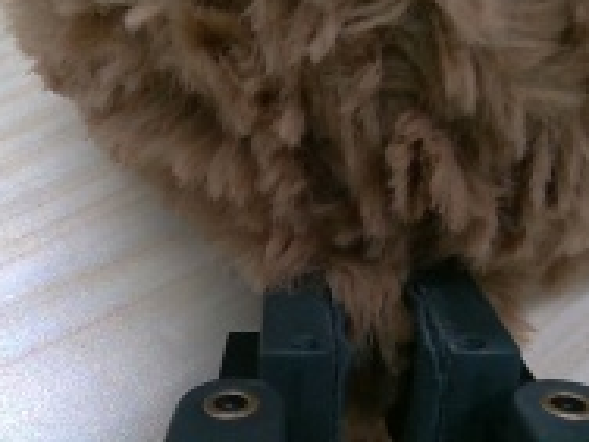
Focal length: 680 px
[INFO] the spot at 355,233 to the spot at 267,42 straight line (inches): 1
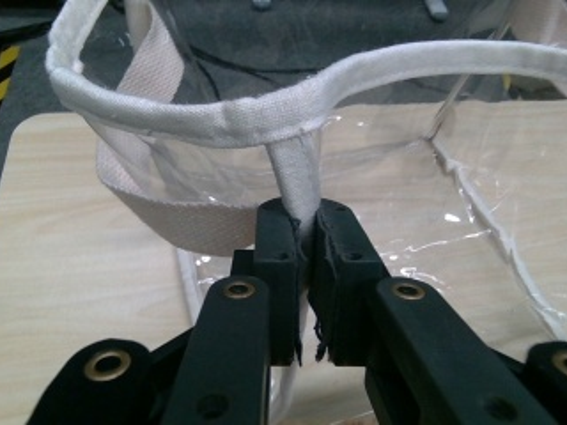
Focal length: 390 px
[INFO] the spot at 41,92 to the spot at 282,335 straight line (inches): 54
